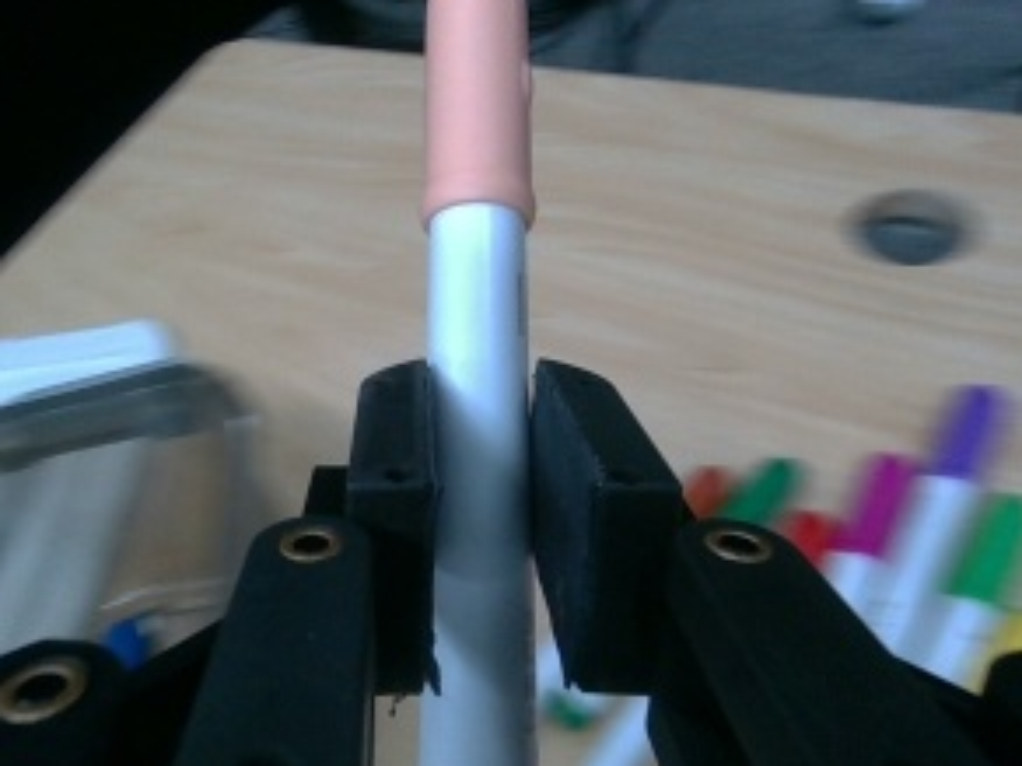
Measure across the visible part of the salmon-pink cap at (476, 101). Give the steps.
True span: about 1.6 cm
Edges: (428, 101), (530, 101)
Apparent span = 530 - 428 = 102 px
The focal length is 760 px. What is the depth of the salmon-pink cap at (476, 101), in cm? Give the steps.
Distance = focal length * true span / apparent span = 760 * 1.6 / 102 = 11.9 cm
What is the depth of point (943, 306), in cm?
32.7
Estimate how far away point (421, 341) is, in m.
0.405
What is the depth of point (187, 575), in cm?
36.6
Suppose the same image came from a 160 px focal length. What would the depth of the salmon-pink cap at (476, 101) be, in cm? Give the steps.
Distance = focal length * true span / apparent span = 160 * 1.6 / 102 = 2.5 cm
